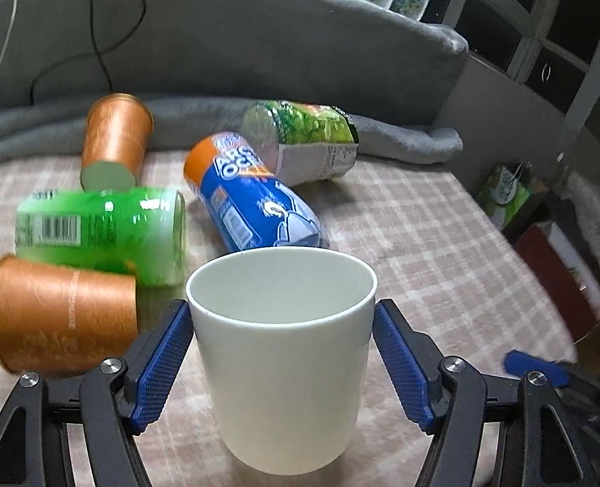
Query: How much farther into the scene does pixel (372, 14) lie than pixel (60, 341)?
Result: Around 18 cm deeper.
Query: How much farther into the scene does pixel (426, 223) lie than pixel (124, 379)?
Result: Around 27 cm deeper.
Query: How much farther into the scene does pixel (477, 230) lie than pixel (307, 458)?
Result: Around 25 cm deeper.
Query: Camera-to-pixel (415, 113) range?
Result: Looks like 43 cm.
